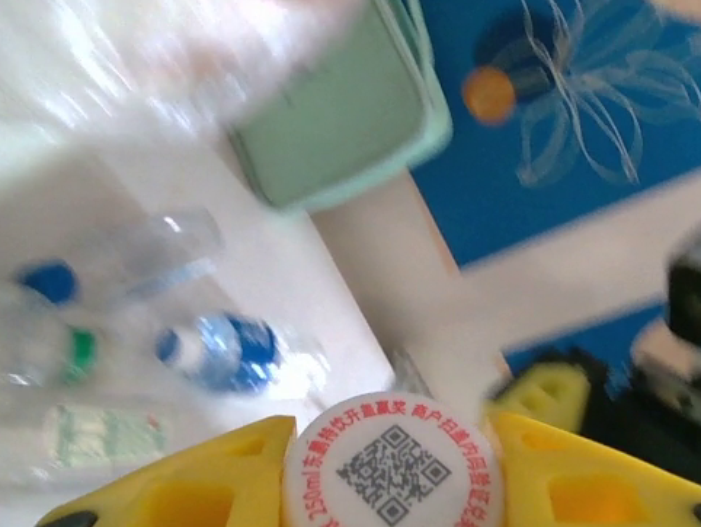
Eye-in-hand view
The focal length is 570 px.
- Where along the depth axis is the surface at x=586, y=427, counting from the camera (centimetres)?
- Around 23.0 centimetres.
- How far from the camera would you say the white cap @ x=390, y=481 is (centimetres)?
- Around 7.2 centimetres.
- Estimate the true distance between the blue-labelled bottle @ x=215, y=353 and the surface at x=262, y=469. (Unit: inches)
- Around 15.2 inches.
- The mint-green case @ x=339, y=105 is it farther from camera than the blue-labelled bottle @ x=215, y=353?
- Yes.
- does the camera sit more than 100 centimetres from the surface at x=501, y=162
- No.
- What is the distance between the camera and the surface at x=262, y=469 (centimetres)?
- Around 7.6 centimetres.
